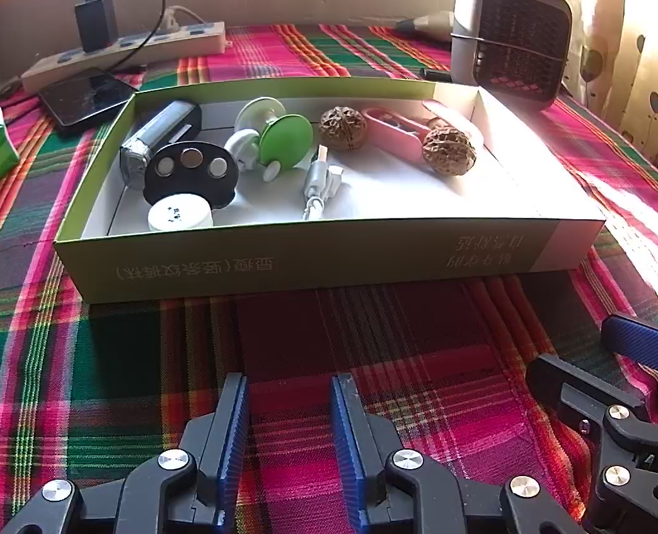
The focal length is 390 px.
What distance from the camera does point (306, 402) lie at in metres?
0.125

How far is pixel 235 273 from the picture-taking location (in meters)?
0.140

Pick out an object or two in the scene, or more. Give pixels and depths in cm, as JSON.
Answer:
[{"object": "green round gadget", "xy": [286, 141], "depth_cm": 19.7}, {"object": "dark phone", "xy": [87, 99], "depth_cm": 27.1}, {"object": "shallow green cardboard box", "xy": [314, 256], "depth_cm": 14.1}]

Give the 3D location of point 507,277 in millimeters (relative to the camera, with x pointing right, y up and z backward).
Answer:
(86, -4, -173)

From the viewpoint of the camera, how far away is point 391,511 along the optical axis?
6.7cm

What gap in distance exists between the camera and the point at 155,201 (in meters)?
0.171

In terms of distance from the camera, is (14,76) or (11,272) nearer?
(11,272)

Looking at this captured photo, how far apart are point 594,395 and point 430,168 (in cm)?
16.3

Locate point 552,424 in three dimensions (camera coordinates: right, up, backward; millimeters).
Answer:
(88, -58, -123)

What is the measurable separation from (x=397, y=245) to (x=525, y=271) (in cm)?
7.9

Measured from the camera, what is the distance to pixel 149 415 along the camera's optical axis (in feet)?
0.377

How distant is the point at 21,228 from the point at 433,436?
0.232 m

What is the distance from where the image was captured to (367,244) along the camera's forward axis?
14.0cm

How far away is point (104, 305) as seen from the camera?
142 mm

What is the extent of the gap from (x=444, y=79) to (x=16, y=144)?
0.406m

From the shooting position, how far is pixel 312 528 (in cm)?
9.6

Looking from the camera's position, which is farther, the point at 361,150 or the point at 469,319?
the point at 361,150

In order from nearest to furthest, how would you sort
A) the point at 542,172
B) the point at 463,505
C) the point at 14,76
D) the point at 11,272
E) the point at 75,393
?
1. the point at 463,505
2. the point at 75,393
3. the point at 11,272
4. the point at 542,172
5. the point at 14,76
